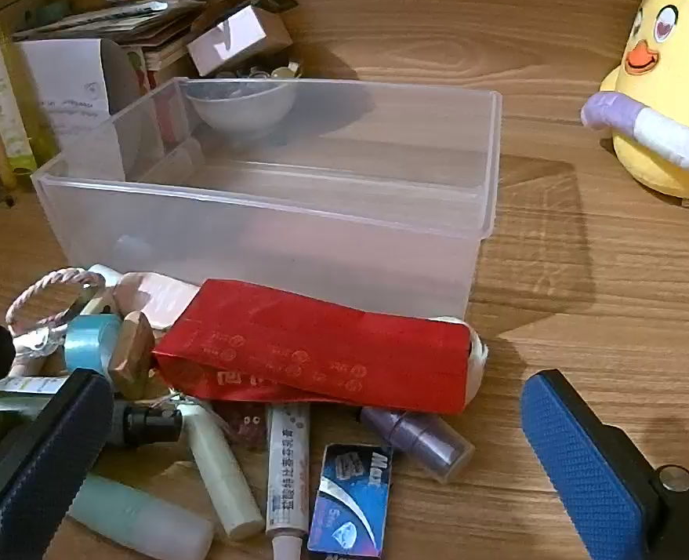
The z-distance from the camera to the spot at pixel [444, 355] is 191 mm.
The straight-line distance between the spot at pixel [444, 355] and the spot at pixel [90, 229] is 212 mm.
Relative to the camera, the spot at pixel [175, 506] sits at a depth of 167 mm.
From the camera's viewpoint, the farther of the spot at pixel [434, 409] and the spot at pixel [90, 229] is the spot at pixel [90, 229].
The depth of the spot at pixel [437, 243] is 194 mm.
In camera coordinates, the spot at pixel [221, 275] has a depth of 255 mm.
